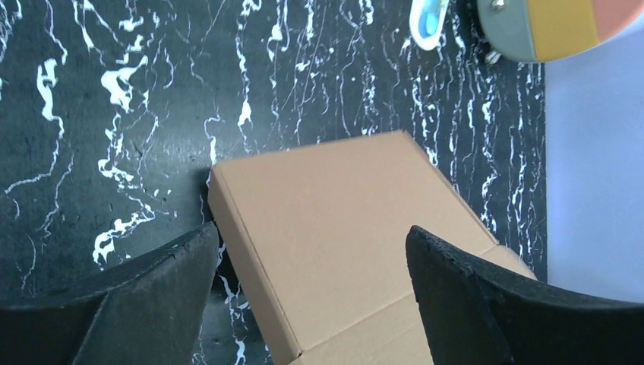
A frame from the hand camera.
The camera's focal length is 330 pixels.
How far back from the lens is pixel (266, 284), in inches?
10.1 inches
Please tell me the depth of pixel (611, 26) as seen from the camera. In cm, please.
45.8 centimetres
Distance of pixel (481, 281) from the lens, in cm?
8.1 centimetres
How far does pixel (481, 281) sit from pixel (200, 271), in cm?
9.3 centimetres
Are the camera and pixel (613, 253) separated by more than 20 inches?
Yes
